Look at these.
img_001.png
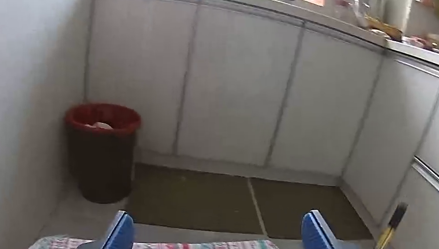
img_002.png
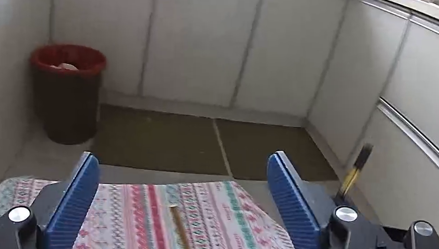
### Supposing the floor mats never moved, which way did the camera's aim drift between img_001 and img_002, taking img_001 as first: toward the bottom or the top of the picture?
the bottom

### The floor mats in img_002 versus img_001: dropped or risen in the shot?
risen

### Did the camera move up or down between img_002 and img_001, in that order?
up

